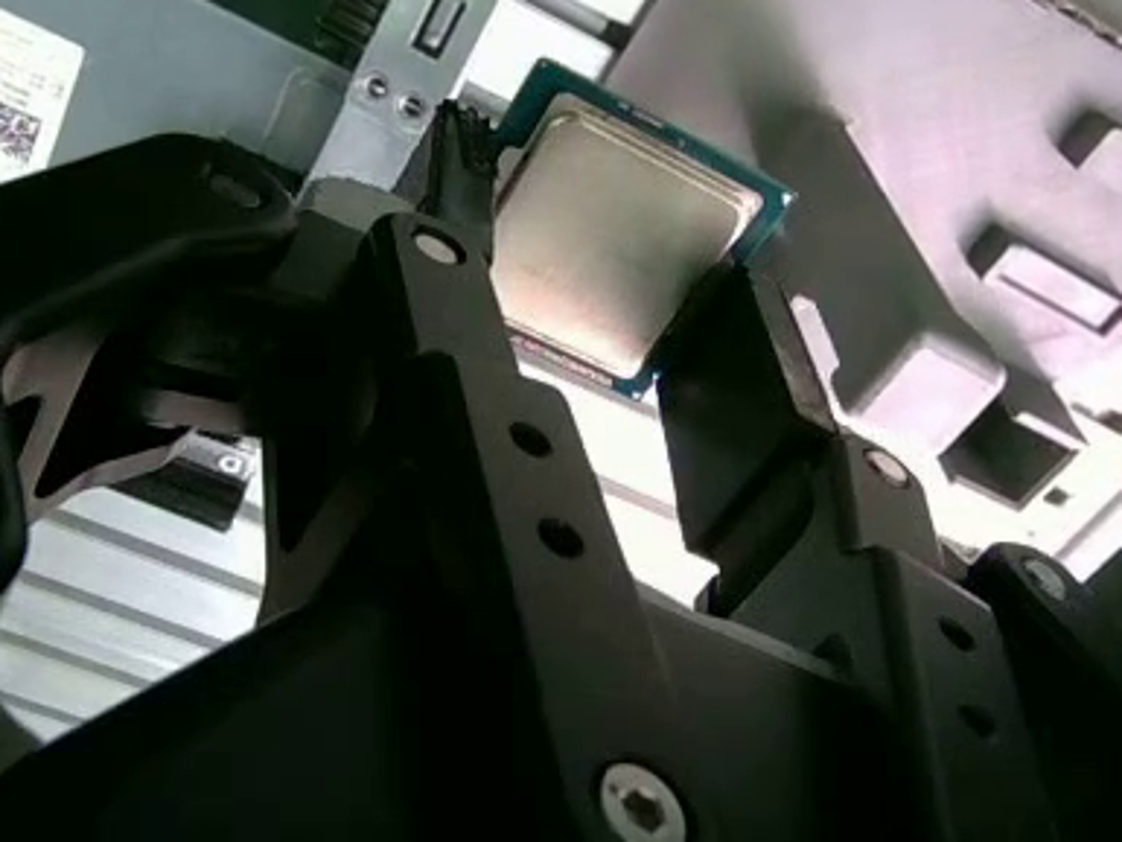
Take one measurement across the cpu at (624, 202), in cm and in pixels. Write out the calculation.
Actual size: about 3.4 cm
Opposite edges: (547, 348), (667, 124)
Size in the image = sqrt((667 - 547)^2 + (348 - 124)^2) = 254 px
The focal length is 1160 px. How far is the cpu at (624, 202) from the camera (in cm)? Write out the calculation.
Distance = focal length * actual size / size in the image = 1160 * 3.4 / 254 = 15.5 cm
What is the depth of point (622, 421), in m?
0.446
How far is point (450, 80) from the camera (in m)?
0.195
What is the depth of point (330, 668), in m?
0.073
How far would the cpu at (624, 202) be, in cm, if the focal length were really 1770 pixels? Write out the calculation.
Distance = focal length * actual size / size in the image = 1770 * 3.4 / 254 = 23.7 cm
